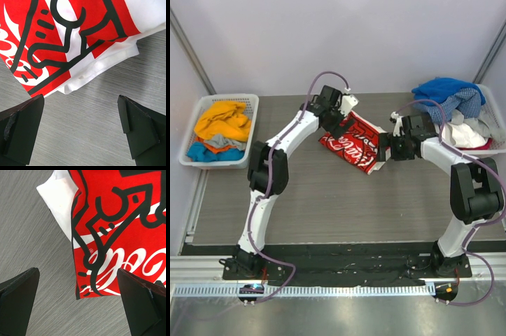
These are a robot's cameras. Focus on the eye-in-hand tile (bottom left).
### Depth to the folded t-shirt at 132,222, please.
(A) 7.3 cm
(B) 16.0 cm
(B)

### depth check: pixel 86,207 vs pixel 161,314, which is farther
(A) pixel 161,314
(B) pixel 86,207
(B)

### Measure the folded t-shirt at 132,222 to pixel 163,296, straight line.
(A) 10.8 cm
(B) 6.8 cm
(A)

### what is distance of pixel 22,199 to the camera
(A) 15.5 cm
(B) 22.9 cm
(B)

### What's the spatial distance between pixel 126,206 and pixel 161,314?
(A) 12.5 cm
(B) 27.2 cm
(A)

